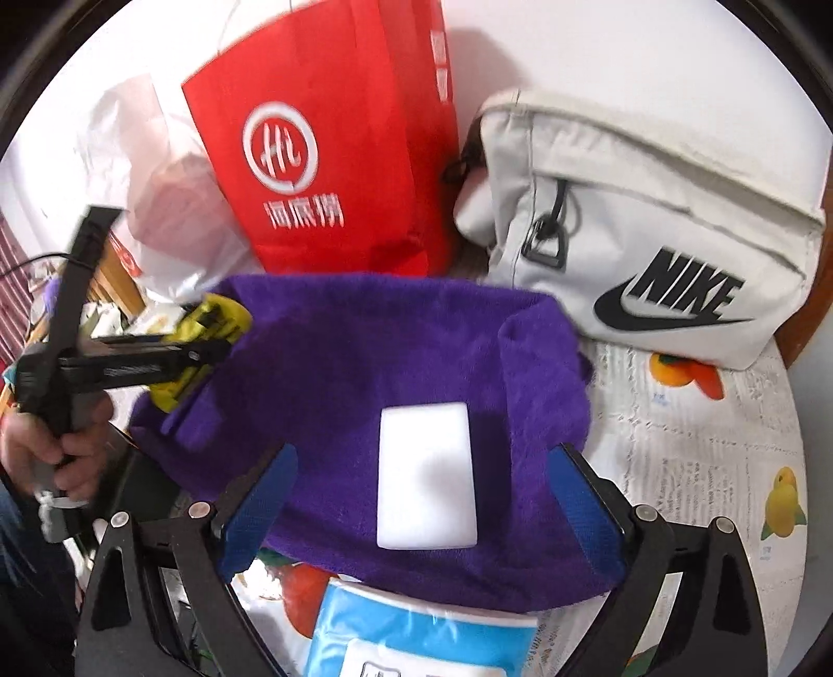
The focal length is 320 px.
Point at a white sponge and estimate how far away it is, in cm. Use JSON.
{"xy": [426, 477], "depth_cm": 15.6}
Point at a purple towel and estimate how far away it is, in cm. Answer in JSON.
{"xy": [365, 354], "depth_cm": 25.4}
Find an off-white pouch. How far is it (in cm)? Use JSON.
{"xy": [656, 229], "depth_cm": 15.4}
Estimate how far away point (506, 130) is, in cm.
17.5
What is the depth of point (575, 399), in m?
0.17
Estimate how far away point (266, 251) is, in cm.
31.9
